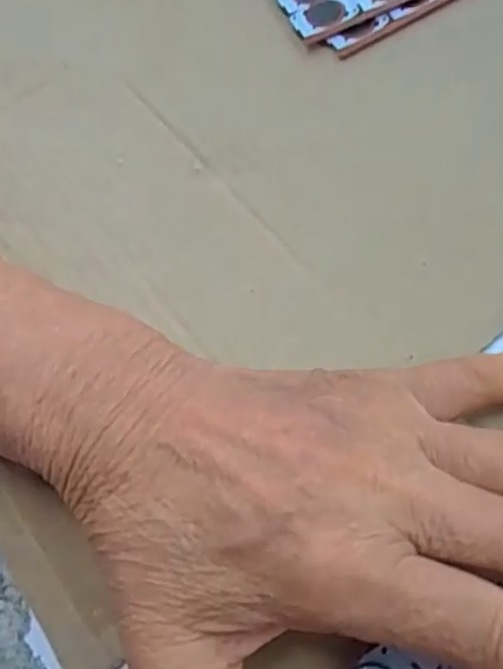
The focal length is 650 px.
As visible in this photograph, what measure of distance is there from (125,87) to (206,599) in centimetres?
23.8

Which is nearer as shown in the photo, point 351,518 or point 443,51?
point 351,518

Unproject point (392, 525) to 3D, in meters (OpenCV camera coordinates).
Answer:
(0.035, 0.048, 0.161)

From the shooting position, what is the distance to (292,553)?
0.522 ft

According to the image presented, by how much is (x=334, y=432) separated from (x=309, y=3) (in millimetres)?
221

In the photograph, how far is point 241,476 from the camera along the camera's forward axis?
0.175 metres

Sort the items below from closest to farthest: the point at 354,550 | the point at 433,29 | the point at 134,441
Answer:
1. the point at 354,550
2. the point at 134,441
3. the point at 433,29

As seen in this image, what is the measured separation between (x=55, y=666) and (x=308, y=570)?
4.33 inches

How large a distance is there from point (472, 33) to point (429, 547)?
0.240 metres

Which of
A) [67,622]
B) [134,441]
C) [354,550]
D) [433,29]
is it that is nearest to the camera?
[354,550]

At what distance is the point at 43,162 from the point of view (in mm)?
303

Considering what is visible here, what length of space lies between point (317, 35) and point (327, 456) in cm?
20.6

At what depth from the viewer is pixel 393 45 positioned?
0.291 meters

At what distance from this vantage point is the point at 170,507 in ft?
0.580

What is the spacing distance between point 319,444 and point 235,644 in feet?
0.184

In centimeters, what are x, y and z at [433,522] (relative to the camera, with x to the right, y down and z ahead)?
(4.7, 4.8, 16.5)

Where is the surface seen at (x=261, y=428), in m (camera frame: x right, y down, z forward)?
(0.003, 0.026, 0.185)

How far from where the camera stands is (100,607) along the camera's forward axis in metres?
0.219

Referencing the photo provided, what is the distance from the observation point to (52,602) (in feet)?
0.735

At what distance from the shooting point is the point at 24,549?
23.2cm

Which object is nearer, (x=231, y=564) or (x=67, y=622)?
(x=231, y=564)

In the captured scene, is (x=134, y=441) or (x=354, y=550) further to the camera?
(x=134, y=441)

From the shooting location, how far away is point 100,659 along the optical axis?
0.214 metres
